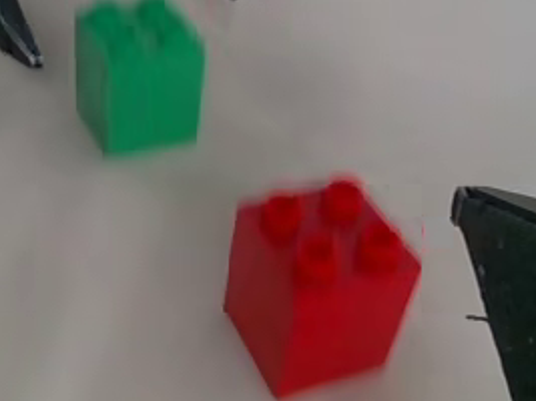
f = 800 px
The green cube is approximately 4cm in width.
